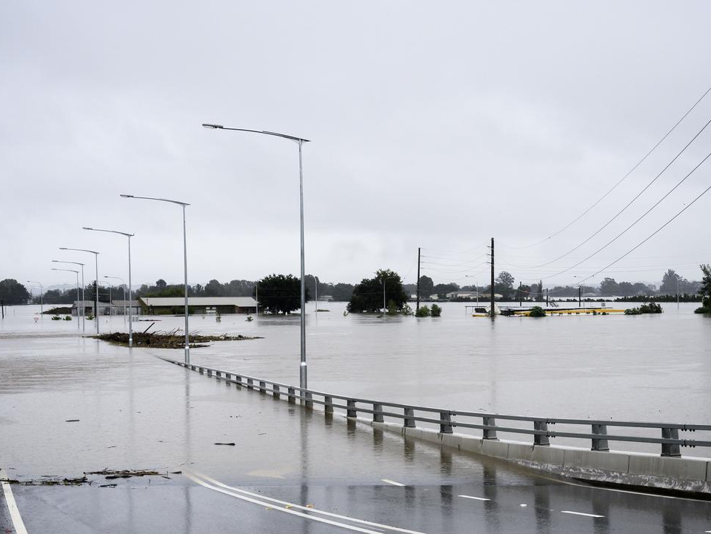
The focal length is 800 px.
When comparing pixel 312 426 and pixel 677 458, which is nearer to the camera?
pixel 677 458

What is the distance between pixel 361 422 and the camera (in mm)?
24401

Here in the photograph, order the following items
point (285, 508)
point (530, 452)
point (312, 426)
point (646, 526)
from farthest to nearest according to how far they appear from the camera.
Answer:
1. point (312, 426)
2. point (530, 452)
3. point (285, 508)
4. point (646, 526)

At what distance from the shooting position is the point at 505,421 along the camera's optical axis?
1033 inches

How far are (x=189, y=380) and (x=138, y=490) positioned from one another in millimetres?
26429

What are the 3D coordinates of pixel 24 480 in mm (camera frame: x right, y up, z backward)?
(-6410, -4137, -15891)

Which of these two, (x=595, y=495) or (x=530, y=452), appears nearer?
(x=595, y=495)

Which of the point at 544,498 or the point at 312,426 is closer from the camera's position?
the point at 544,498

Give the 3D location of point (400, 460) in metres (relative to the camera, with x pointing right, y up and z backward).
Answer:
(1.00, -4.30, -17.72)

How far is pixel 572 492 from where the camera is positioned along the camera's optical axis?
531 inches

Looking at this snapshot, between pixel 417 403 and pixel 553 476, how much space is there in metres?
16.9

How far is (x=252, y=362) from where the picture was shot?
5787cm

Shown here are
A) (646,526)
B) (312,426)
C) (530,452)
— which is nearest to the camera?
(646,526)

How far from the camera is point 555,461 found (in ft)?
51.9

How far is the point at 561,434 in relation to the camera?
16.5 meters

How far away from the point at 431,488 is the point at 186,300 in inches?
1587

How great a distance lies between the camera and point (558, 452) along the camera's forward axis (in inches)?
622

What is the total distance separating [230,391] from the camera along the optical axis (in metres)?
34.6

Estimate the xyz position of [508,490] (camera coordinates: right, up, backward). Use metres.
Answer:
(2.68, -3.91, -13.85)

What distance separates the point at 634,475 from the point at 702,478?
1359 millimetres

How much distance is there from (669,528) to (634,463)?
11.8 feet

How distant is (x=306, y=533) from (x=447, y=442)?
30.6ft

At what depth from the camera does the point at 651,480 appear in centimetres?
1354
